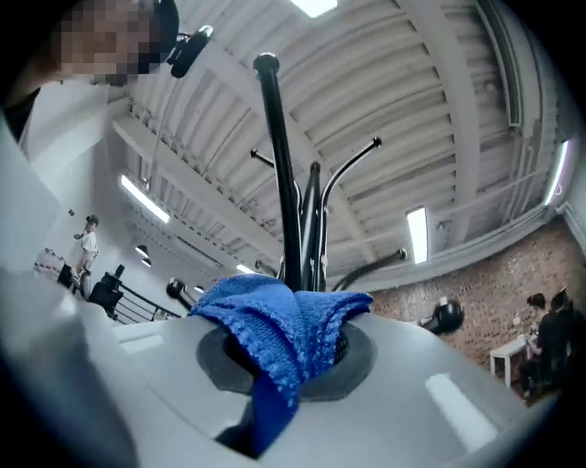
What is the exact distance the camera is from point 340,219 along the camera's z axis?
228.8 cm

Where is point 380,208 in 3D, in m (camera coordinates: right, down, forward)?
(1.423, -0.342, 1.944)

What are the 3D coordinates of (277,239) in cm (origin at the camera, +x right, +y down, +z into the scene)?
(-27.6, 21.0, 302.9)

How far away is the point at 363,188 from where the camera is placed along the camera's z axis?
5.783 ft

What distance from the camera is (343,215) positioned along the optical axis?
5.946 ft

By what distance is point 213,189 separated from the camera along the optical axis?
2178mm

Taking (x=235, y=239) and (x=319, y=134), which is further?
(x=235, y=239)

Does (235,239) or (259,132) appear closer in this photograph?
(259,132)

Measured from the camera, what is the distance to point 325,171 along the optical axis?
1517 millimetres

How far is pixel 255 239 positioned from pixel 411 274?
338.6cm

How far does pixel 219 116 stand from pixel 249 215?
67.17 inches

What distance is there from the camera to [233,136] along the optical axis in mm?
1505

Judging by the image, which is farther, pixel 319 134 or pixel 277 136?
pixel 319 134

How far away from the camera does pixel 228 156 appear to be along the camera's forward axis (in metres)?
1.73

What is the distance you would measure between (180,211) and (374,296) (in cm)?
501.8

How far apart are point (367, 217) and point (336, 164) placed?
1.08m

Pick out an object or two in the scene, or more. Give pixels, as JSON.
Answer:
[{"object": "pole", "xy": [282, 174]}, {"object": "cloth", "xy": [280, 330]}]

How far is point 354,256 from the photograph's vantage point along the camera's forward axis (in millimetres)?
3024
